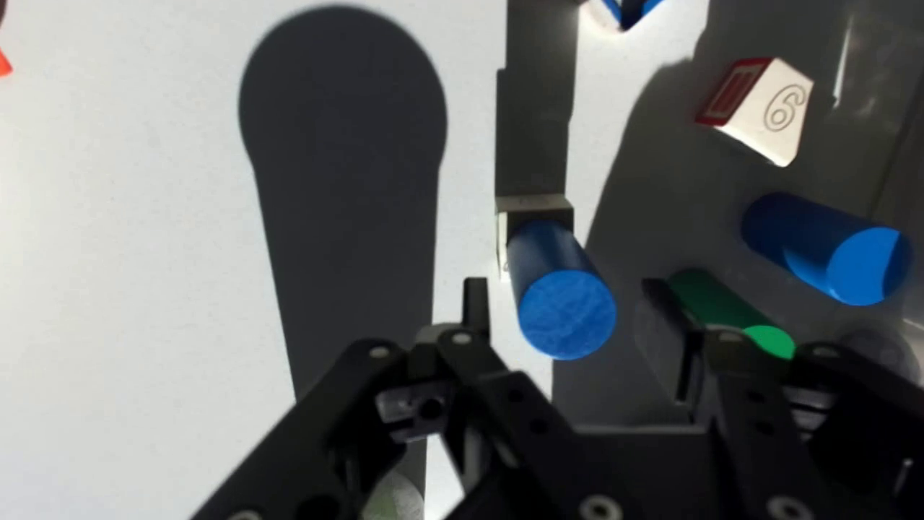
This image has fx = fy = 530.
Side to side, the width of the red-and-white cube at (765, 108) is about 3 cm.
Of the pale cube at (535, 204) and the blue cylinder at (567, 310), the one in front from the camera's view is the blue cylinder.
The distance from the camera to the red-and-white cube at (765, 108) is 20 cm.
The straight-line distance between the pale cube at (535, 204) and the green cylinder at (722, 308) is 8 cm.
